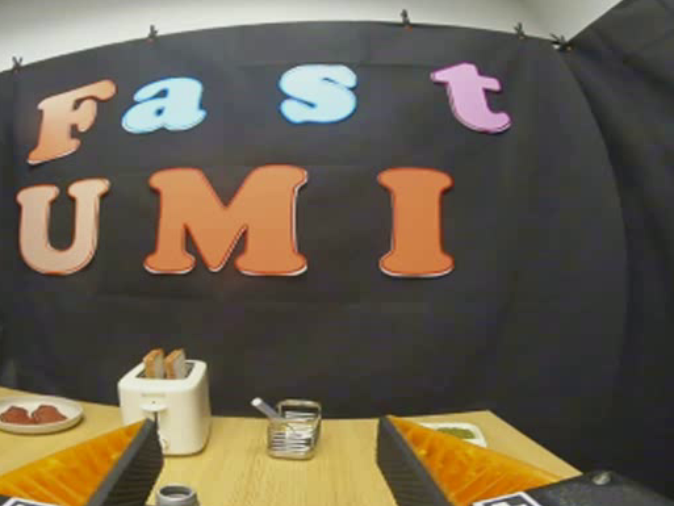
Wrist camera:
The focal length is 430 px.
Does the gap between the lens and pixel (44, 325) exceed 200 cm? Nope
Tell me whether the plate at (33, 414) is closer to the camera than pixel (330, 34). Yep
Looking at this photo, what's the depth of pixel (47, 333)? 87.4 cm
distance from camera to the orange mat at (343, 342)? Can't see any orange mat
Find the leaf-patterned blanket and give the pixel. Not in the image
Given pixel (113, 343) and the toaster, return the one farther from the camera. Pixel (113, 343)
